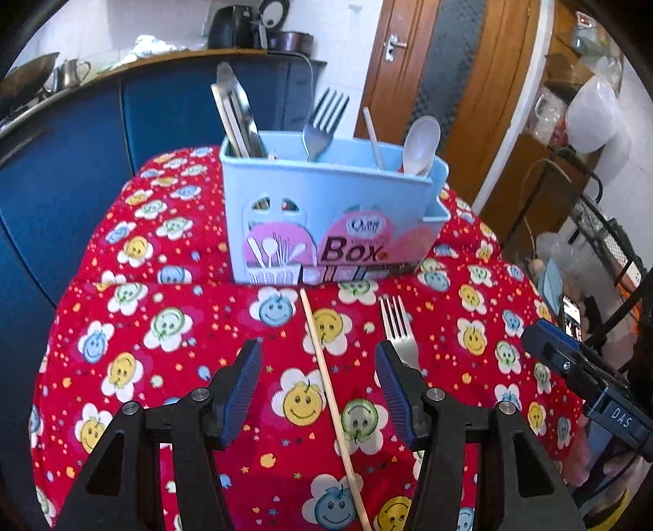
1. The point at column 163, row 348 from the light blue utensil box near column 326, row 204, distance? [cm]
about 15.5 cm
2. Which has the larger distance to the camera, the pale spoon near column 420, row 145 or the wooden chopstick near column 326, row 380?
the pale spoon
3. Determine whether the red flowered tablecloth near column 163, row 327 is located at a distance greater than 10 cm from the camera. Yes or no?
yes
